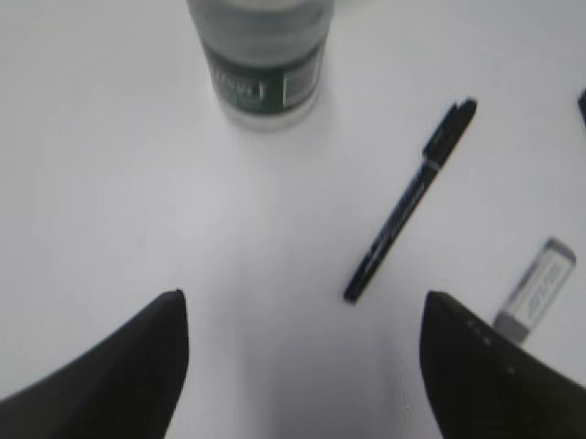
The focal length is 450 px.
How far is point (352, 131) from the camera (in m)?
0.257
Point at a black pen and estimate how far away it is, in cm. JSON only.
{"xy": [450, 130], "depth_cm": 25.1}
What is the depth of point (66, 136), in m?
0.248
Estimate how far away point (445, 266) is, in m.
0.243
